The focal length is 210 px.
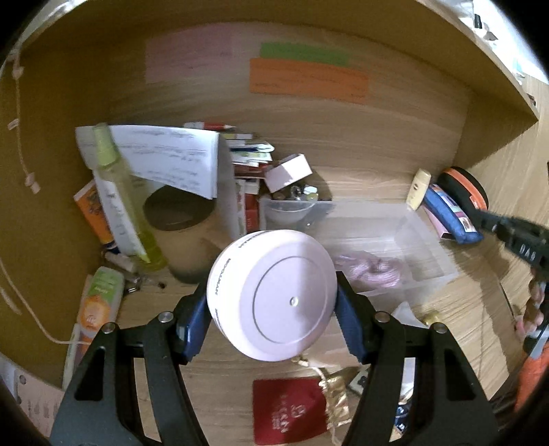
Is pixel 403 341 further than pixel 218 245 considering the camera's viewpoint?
No

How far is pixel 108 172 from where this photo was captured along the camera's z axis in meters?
0.17

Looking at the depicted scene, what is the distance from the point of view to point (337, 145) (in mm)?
364

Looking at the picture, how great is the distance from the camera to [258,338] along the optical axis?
0.258ft

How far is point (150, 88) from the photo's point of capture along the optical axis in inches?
9.83

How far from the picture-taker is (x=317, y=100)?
30.6 centimetres

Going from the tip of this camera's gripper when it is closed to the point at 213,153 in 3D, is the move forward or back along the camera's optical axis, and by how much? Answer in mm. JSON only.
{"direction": "forward", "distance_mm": 32}

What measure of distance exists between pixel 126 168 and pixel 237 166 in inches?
5.25

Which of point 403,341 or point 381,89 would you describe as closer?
point 403,341

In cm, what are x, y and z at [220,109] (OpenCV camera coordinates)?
(-8.8, -18.2, 29.9)

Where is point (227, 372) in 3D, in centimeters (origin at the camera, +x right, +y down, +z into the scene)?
(-5.0, 15.8, 17.8)

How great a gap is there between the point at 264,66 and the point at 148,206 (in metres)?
0.26

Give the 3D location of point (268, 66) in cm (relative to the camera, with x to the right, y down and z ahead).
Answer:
(-1.0, -24.3, 26.2)

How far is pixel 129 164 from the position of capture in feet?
0.61

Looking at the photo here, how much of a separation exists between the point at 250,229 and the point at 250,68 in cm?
25.7

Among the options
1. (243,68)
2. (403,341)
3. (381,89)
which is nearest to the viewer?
(403,341)

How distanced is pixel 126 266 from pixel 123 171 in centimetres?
14.5

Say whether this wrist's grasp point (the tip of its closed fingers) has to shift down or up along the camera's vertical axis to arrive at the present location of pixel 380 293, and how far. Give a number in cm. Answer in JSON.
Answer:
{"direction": "down", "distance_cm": 3.6}

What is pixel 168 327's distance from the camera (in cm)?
6.6

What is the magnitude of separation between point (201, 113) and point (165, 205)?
183 millimetres

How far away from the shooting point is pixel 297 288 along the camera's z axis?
88 millimetres

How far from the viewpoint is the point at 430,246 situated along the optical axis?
0.823ft

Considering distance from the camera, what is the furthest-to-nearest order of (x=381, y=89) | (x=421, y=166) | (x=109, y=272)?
1. (x=421, y=166)
2. (x=381, y=89)
3. (x=109, y=272)

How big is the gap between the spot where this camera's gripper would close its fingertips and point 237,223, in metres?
0.19

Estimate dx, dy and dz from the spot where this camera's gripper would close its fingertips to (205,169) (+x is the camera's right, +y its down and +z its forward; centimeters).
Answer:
(-6.1, -8.1, 4.4)

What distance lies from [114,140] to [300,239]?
0.708ft

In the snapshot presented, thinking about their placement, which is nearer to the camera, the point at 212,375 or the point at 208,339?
the point at 212,375
